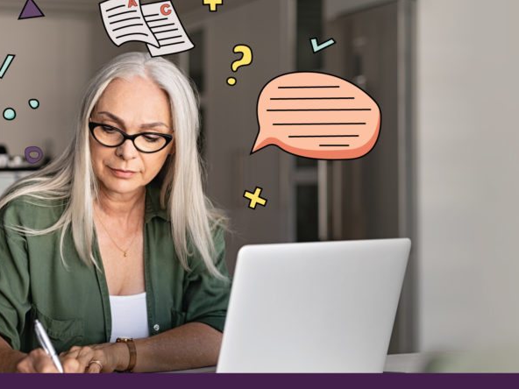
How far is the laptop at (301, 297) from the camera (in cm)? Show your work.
Edges: (228, 302), (399, 302)
True size ≈ 23.6 cm
Size in pixels = 399 - 228 = 171 px
Focal length ≈ 940 px
Depth = focal length × true size / size in pixels = 940 × 23.6 / 171 = 129.7 cm
